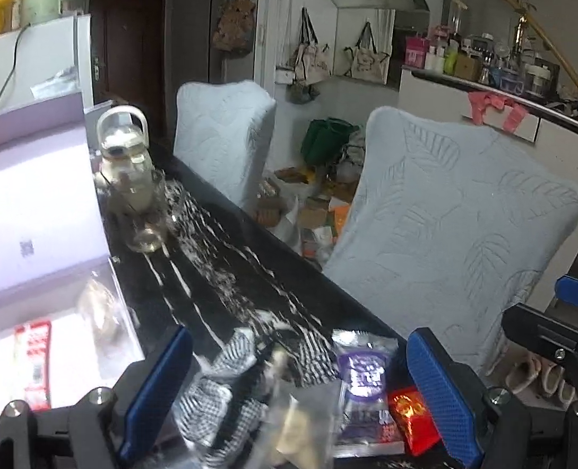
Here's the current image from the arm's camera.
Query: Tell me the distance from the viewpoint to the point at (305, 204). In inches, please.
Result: It's 70.1 in away.
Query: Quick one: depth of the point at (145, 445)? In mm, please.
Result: The depth is 68 mm.
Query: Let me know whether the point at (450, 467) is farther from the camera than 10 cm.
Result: Yep.
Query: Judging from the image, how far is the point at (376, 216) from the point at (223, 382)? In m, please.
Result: Just about 0.479 m.
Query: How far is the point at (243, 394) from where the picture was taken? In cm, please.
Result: 24.8 cm.
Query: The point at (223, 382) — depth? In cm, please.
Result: Looks like 23.5 cm.
